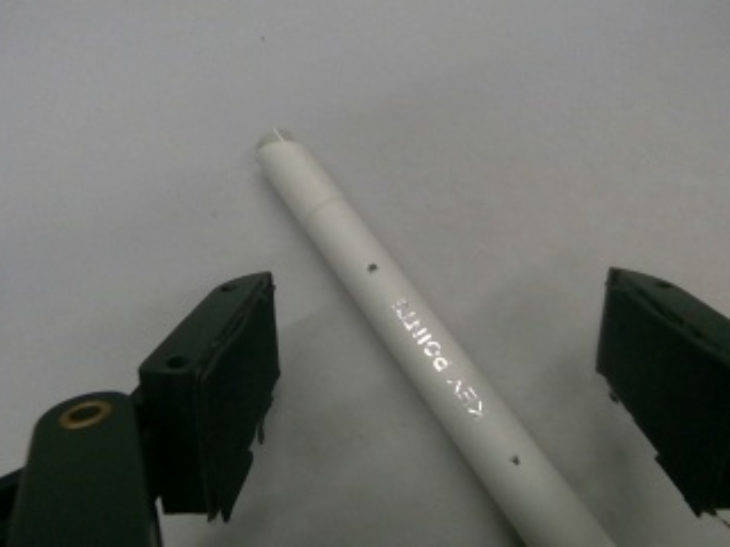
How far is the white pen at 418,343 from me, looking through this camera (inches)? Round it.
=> ~4 inches
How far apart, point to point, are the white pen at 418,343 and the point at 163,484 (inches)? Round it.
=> ~2 inches
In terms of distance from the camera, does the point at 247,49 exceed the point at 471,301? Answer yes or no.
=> yes
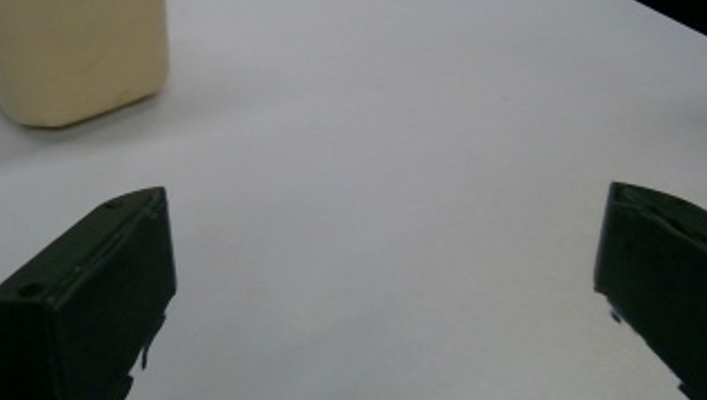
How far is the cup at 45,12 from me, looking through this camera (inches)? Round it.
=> ~7 inches
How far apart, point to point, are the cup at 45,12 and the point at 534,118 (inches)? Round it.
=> ~11 inches
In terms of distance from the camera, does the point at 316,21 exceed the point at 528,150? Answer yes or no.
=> yes
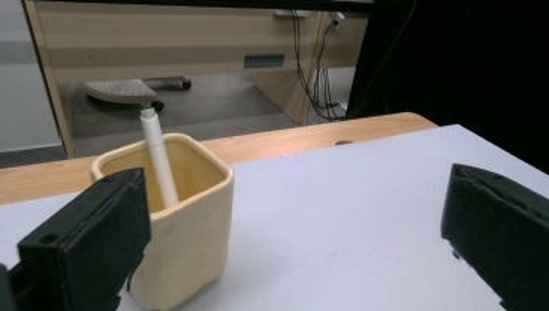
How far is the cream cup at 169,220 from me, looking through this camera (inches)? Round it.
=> ~8 inches
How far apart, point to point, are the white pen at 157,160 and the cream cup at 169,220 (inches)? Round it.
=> ~2 inches
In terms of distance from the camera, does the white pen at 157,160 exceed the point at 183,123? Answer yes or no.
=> no
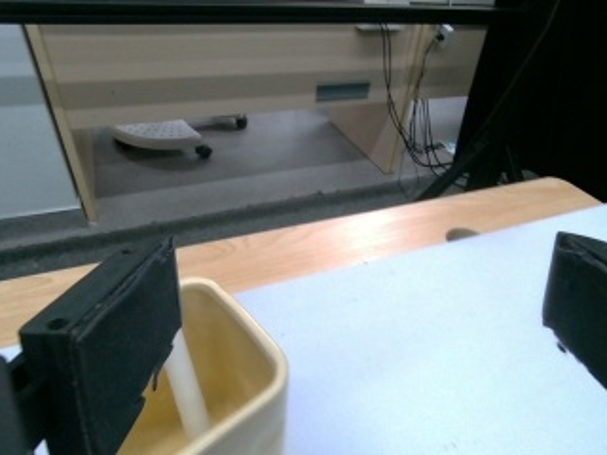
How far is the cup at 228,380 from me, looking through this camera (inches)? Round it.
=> ~10 inches
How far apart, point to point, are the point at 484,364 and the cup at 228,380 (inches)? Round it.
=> ~8 inches
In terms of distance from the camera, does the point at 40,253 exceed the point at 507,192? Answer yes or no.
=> yes
